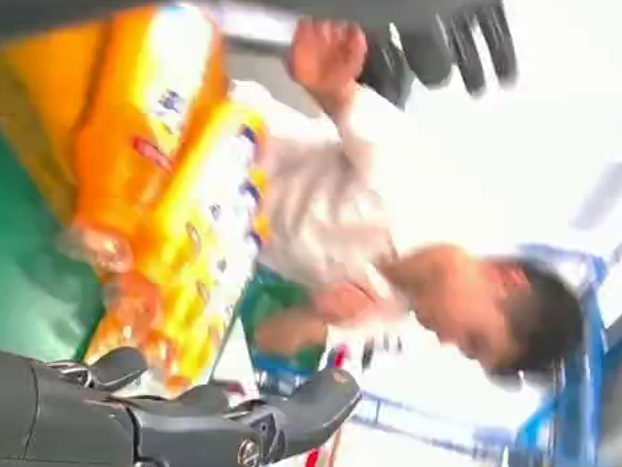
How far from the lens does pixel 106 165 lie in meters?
0.454

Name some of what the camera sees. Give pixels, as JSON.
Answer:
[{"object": "bottles", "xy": [178, 174]}]

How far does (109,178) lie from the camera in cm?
45.5

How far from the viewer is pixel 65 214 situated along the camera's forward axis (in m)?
0.476

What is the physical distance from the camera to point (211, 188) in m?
0.618

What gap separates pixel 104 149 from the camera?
45.3 centimetres

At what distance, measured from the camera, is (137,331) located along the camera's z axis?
647mm
